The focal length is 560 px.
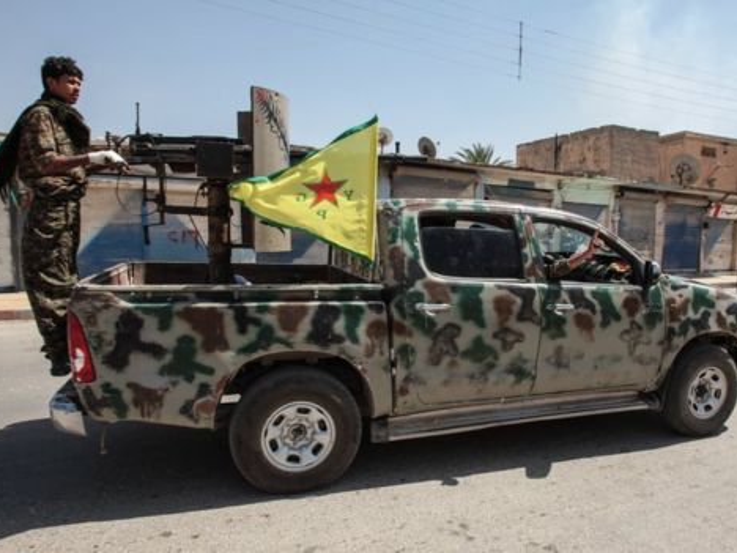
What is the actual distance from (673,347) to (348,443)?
2613mm

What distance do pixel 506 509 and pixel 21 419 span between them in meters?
4.08

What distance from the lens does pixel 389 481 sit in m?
3.64

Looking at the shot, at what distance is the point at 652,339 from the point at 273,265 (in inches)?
131

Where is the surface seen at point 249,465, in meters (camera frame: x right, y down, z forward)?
(-0.70, 1.12, 3.38)

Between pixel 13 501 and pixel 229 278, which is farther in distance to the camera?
pixel 229 278

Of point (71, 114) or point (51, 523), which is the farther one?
point (71, 114)

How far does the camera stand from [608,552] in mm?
2770

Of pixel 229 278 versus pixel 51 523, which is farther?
pixel 229 278

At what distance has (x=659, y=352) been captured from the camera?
4150 mm

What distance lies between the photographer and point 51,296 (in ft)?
12.0

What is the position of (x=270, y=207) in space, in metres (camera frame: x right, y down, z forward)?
(-0.59, -0.42, 3.44)

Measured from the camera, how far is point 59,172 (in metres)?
3.60

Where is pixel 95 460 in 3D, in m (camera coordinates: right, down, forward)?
(-1.87, 1.27, 3.99)

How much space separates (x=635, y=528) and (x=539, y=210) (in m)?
2.16

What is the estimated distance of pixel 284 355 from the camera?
3.42 metres

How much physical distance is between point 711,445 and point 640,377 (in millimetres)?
791

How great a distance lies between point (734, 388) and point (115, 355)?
4.58 metres

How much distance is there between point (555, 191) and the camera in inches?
768

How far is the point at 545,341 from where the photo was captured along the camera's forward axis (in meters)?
3.85

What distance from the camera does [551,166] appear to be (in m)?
29.7
